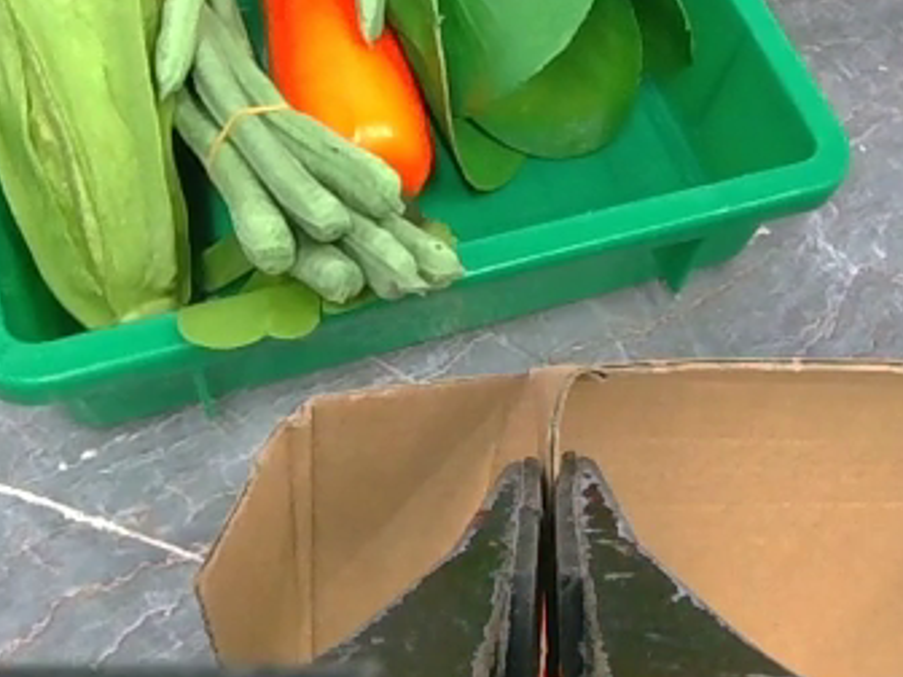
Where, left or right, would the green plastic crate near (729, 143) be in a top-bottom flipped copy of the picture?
right
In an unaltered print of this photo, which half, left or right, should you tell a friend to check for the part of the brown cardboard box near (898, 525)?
right
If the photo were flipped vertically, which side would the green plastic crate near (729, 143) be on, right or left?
right
